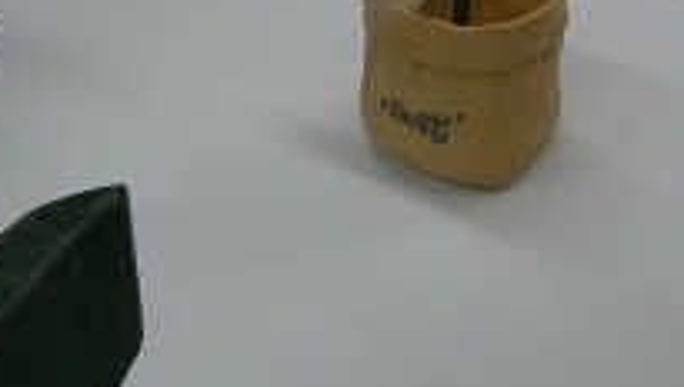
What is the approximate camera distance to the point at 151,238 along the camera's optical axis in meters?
0.300

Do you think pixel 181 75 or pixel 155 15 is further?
pixel 155 15

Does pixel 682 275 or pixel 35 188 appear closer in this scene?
pixel 682 275

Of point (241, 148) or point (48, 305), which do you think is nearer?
point (48, 305)

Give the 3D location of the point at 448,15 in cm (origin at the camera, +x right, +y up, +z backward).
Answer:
(4.7, 7.9, -31.3)

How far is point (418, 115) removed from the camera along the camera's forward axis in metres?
0.278

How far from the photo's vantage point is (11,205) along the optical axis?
328 mm

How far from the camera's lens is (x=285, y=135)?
34.0 centimetres

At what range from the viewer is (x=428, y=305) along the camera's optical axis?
25.5 cm

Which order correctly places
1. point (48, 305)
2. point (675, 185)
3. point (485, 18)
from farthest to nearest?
point (485, 18) → point (675, 185) → point (48, 305)

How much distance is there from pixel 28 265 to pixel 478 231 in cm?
22.1

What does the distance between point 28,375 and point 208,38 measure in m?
0.366

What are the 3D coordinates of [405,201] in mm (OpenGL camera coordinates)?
(27, -3, -297)

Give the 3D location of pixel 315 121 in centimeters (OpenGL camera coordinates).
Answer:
(-1.2, 3.4, -34.5)

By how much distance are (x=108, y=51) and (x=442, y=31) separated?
24.1cm

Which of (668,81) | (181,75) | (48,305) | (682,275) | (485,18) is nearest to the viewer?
(48,305)

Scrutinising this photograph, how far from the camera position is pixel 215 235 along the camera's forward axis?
29.7 centimetres

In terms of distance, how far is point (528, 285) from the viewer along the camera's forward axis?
0.256 meters

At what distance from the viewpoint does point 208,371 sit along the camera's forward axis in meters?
0.248

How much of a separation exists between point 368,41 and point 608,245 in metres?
0.120

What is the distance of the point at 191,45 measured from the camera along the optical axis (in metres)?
0.416

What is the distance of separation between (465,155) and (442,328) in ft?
0.232
